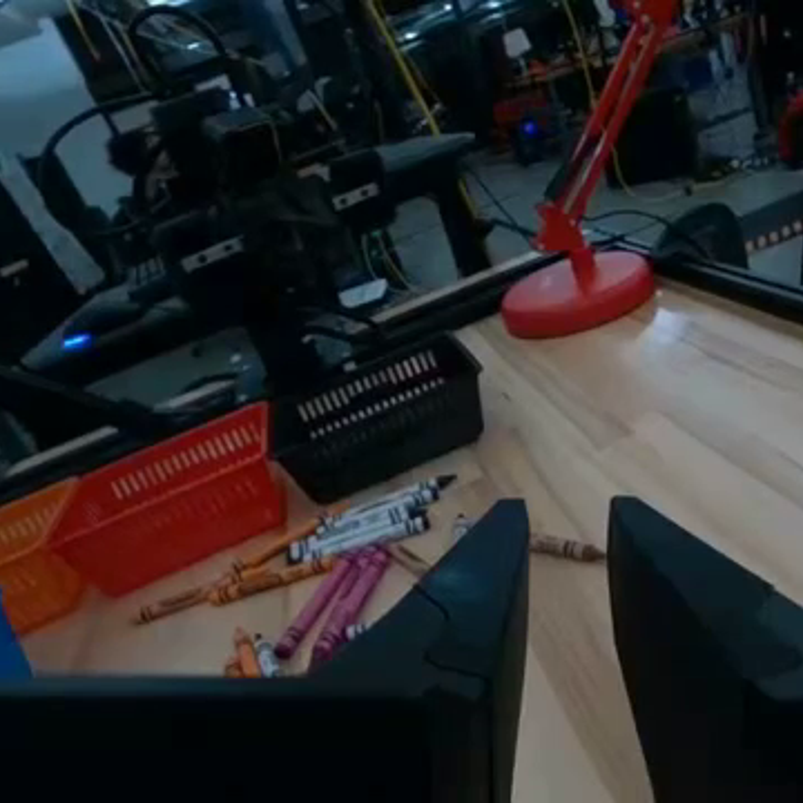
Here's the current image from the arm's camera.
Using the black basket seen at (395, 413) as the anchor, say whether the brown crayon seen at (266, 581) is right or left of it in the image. left
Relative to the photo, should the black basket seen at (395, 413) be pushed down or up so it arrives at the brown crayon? down
